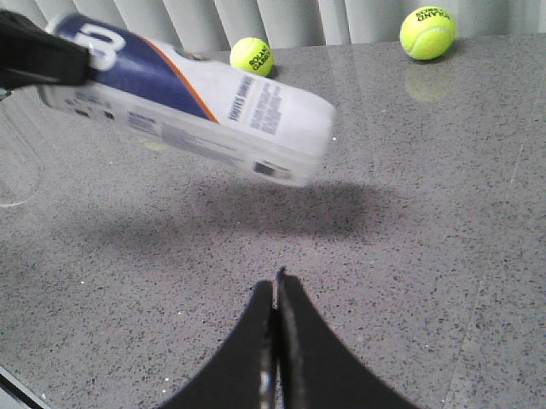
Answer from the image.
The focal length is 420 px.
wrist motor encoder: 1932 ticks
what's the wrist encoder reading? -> The wrist motor encoder reads 1932 ticks.
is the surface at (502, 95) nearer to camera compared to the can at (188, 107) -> no
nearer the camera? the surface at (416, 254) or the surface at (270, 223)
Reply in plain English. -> The closer one is the surface at (416, 254).
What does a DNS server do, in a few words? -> Translates domain names to IP addresses
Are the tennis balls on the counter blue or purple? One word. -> Yellow-green
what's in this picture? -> A dark gripper is holding a white and dark blue cylindrical container above a speckled grey surface, with tennis balls near the back.
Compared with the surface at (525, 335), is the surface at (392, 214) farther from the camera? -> yes
